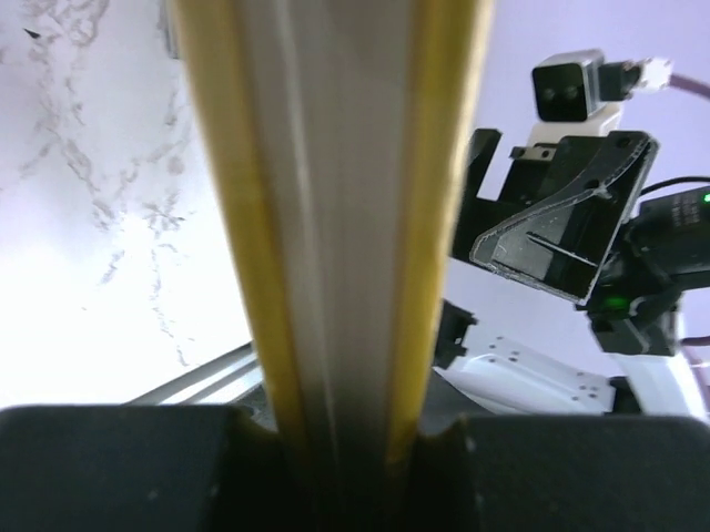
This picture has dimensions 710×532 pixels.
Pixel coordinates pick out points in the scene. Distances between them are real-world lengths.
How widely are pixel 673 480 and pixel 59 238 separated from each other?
0.292 m

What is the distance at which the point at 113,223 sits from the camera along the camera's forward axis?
0.894 feet

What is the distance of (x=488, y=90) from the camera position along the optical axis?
0.781 meters

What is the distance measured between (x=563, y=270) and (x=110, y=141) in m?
0.278

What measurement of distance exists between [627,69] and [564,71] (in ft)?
0.131

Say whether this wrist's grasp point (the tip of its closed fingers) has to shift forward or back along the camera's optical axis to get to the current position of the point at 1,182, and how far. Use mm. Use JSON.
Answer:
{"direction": "forward", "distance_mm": 66}

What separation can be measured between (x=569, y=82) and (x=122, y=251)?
1.032 feet

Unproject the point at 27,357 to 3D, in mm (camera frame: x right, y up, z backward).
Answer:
(-190, -51, -244)

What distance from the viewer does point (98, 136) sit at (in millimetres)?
251

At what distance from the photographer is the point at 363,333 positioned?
0.212 feet

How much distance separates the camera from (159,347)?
0.326 m

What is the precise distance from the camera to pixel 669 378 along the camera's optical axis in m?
0.412

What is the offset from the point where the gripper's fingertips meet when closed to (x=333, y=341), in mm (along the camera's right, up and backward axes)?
(-3, 8, 85)

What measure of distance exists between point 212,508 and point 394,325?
3.6cm

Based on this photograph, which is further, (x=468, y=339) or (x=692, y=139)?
(x=692, y=139)

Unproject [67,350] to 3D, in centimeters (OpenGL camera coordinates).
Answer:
(-18.1, -5.1, -26.4)

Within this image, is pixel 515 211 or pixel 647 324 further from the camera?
pixel 647 324

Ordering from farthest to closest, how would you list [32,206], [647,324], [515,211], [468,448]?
[647,324] → [515,211] → [32,206] → [468,448]

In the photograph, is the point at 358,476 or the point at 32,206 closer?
the point at 358,476

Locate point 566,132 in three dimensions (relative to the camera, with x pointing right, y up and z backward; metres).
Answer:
(0.142, 0.094, -0.300)

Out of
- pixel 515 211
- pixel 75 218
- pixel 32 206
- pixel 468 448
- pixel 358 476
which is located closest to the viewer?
pixel 468 448

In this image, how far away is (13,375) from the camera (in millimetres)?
240

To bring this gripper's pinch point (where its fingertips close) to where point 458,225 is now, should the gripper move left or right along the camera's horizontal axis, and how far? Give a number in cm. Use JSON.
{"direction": "right", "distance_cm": 7.4}

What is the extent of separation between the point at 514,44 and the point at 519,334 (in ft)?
1.752

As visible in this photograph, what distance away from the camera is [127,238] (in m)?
0.283

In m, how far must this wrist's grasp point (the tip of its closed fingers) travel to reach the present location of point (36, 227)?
0.198

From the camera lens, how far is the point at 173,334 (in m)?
0.336
